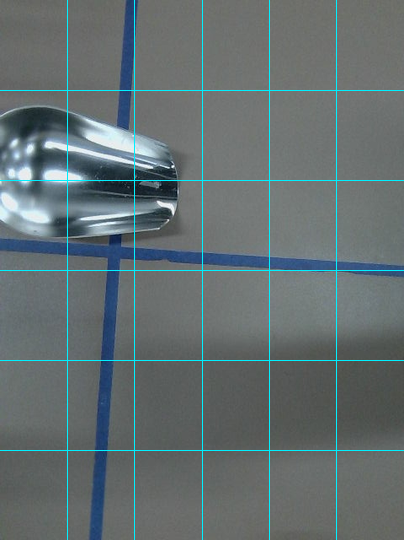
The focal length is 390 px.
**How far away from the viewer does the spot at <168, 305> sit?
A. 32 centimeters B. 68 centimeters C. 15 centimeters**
A.

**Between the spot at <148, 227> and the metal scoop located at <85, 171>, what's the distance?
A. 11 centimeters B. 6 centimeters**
B.

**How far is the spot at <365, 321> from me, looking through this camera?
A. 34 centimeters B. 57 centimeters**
A.

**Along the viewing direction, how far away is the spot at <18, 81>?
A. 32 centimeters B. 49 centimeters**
A.

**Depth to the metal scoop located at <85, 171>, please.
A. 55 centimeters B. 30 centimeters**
B.

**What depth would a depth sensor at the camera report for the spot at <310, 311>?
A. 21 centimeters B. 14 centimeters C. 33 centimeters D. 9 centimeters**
C.

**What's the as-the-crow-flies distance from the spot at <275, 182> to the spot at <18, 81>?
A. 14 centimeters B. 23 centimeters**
B.

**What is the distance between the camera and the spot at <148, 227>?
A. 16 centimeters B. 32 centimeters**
B.

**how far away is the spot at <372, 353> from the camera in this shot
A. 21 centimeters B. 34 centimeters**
B.

